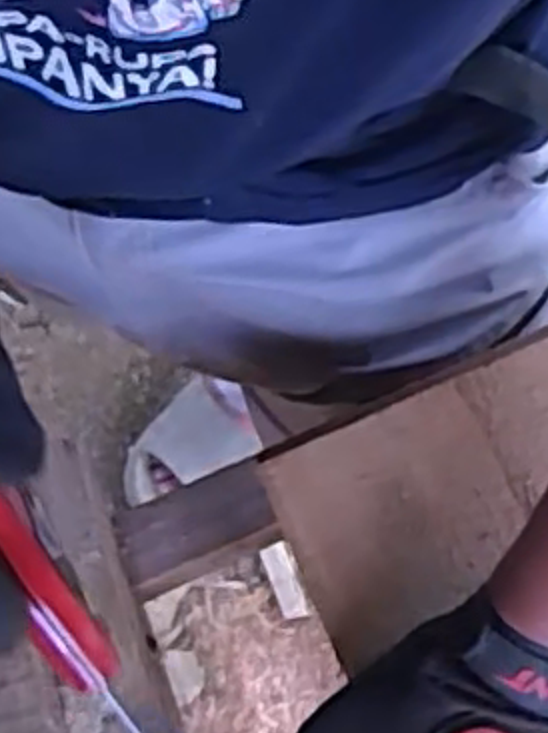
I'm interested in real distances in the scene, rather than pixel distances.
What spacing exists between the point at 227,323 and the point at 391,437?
12.8 cm

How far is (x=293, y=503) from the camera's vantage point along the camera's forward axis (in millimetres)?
515

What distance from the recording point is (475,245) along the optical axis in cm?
55.2

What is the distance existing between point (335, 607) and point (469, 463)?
0.090m

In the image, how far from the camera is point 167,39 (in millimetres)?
316

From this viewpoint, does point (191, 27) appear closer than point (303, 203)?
Yes

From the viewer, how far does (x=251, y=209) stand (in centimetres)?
52.3

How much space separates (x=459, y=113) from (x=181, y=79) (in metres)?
0.194

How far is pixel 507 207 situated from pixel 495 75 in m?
0.061

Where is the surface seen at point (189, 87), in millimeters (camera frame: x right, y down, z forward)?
(-25, -82, 356)

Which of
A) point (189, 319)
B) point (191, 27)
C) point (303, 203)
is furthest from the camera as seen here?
point (189, 319)

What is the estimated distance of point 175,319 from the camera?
2.018 ft

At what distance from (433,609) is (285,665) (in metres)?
0.743

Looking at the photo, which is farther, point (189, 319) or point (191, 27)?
point (189, 319)

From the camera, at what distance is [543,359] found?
1.727 feet

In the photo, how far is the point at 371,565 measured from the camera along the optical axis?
0.506m

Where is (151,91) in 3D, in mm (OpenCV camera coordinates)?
(-36, -80, 353)

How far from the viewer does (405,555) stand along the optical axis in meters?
0.507

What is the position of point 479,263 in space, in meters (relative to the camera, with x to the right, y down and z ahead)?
(0.100, -0.049, 0.563)

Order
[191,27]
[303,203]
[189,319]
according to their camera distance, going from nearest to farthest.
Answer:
1. [191,27]
2. [303,203]
3. [189,319]

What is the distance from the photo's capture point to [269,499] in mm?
524

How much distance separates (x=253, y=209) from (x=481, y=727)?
247mm
